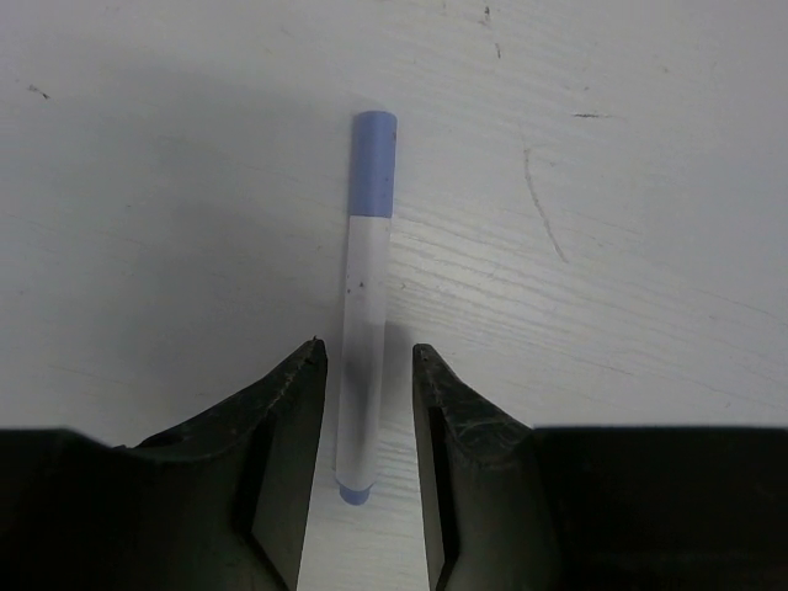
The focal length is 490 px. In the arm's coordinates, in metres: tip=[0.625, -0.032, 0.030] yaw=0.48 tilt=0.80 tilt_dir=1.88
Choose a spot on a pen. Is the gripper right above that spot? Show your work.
Pen: pixel (367, 308)
Going straight down, the gripper lands at: (366, 352)
Offset right in the picture ~ 0.001 m
Offset up in the picture ~ 0.014 m
Picture right, in the arm's axes = (cos(yaw), sin(yaw)) = (cos(0.48), sin(0.48)) = (0.887, 0.462)
Picture up, in the arm's axes = (-sin(yaw), cos(yaw)) = (-0.462, 0.887)
Move = offset right * picture right + offset up * picture up = 0.001 * (0.887, 0.462) + 0.014 * (-0.462, 0.887) = (-0.006, 0.013) m
Target = tip + move = (0.625, -0.032) + (-0.006, 0.013) = (0.619, -0.019) m
Length of the move = sqrt((-0.006)**2 + 0.013**2) = 0.014 m
Lined up (within 0.02 m)? 0.014 < 0.02, so yes
